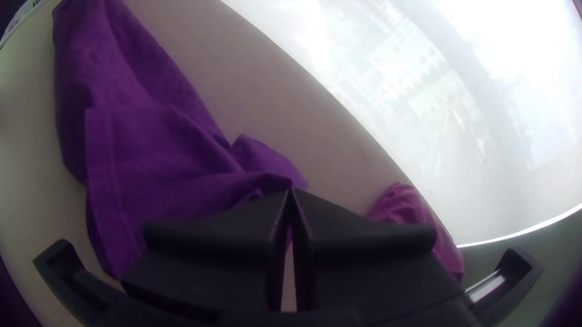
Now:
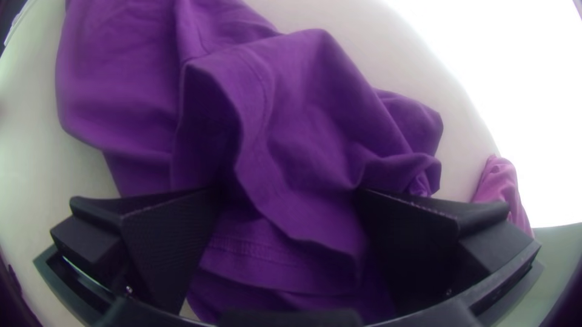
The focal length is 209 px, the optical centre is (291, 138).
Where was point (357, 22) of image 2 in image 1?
[263, 92]
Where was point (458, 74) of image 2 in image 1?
[357, 121]
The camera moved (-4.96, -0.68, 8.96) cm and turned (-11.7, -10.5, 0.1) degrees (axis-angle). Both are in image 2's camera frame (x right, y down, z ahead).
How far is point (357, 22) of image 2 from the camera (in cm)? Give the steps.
Same point in image 1: (263, 92)
Lens distortion: too large to triangulate
Depth ≈ 16.4 cm
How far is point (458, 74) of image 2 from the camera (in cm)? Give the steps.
Same point in image 1: (357, 121)
Lens distortion: too large to triangulate
Depth ≈ 18.8 cm
